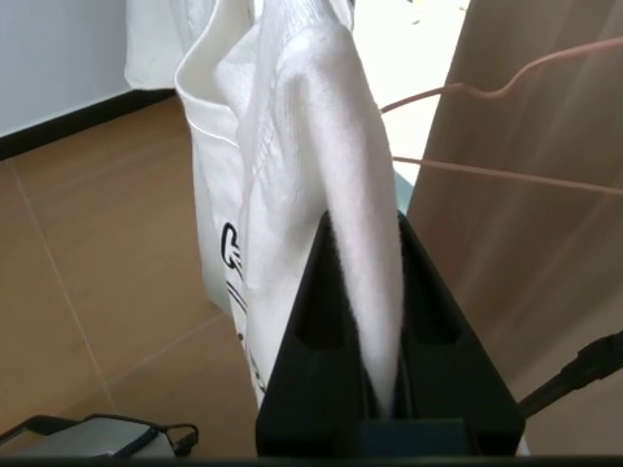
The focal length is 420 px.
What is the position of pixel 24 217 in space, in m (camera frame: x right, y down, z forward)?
(-0.989, -0.056, 1.475)

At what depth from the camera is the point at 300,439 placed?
0.234 feet

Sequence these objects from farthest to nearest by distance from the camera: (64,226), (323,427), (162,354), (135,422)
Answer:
1. (64,226)
2. (162,354)
3. (135,422)
4. (323,427)

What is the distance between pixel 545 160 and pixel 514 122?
0.076 metres

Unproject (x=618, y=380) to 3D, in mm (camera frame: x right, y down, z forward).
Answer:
(556, 267, 728)

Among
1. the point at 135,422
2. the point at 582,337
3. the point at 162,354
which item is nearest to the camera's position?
the point at 582,337

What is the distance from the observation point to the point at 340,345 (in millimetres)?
90

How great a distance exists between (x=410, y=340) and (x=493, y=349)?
3.482ft

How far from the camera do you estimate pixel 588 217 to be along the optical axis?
61.0cm

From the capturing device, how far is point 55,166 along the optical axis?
1615 millimetres

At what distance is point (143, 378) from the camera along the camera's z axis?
1.160 m

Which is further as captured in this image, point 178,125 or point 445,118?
point 178,125

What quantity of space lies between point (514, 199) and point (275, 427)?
0.660 metres

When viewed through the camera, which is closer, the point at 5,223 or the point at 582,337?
the point at 582,337

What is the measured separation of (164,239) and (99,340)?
37.2cm

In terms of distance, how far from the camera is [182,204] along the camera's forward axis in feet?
4.972

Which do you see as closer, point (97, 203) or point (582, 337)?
point (582, 337)

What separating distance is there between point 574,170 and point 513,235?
0.545 feet

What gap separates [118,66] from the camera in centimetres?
162.4

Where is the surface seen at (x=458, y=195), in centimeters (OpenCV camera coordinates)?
(28.4, -7.4, 79.8)

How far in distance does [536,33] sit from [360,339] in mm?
579

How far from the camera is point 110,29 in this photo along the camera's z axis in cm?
153.1

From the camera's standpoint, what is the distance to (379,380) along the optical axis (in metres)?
0.080
